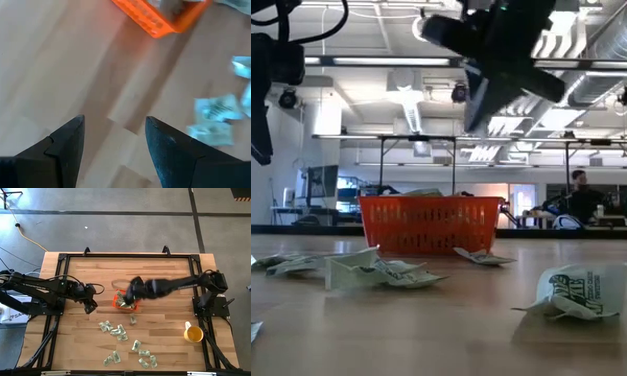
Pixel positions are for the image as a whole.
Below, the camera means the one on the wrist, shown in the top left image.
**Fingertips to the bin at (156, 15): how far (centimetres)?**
approx. 12.1 cm

